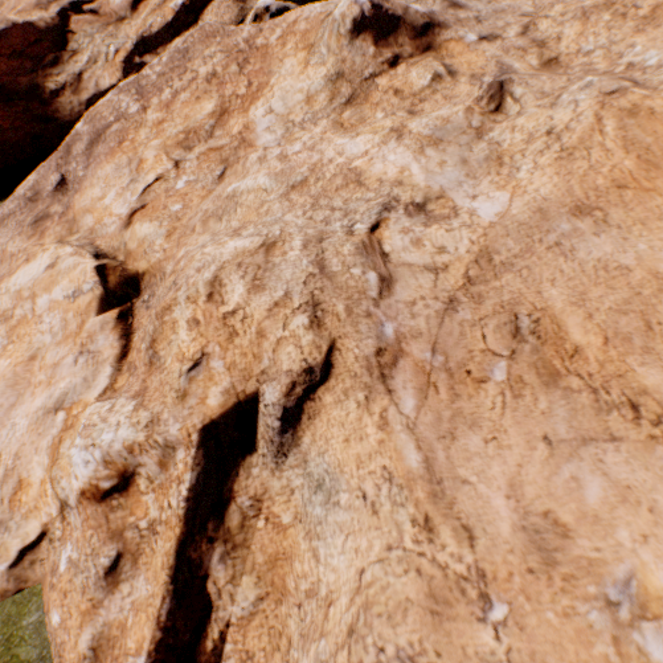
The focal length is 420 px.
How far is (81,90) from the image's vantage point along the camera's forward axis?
33.8 metres

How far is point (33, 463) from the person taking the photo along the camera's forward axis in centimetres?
1506

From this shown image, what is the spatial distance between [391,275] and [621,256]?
690 centimetres

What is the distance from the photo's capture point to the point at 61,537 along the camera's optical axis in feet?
45.5

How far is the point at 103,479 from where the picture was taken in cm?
1317

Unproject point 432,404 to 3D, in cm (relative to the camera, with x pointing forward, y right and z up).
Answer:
(1203, 286, -207)

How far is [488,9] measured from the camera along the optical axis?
24174 mm

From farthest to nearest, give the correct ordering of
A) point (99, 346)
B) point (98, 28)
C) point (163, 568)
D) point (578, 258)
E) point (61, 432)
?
point (98, 28) > point (99, 346) > point (61, 432) > point (578, 258) > point (163, 568)

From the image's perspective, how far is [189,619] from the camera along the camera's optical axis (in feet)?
39.1

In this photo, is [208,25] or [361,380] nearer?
[361,380]

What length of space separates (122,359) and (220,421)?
599 centimetres

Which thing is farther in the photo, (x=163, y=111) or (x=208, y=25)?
(x=208, y=25)

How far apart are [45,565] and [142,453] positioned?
5.38 m

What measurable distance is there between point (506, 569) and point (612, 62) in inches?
821

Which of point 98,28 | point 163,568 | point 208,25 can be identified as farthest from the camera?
point 98,28

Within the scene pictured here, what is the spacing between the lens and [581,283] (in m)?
13.0

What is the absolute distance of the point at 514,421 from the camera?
11620mm

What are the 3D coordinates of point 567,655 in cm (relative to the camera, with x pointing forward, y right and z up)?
(821, 457, -628)

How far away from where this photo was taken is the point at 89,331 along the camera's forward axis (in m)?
17.2

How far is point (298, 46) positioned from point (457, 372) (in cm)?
2206

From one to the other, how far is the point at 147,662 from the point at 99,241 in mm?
18377

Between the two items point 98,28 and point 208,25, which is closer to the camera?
point 208,25

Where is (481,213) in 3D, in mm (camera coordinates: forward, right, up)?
(14834, 5221, 4105)
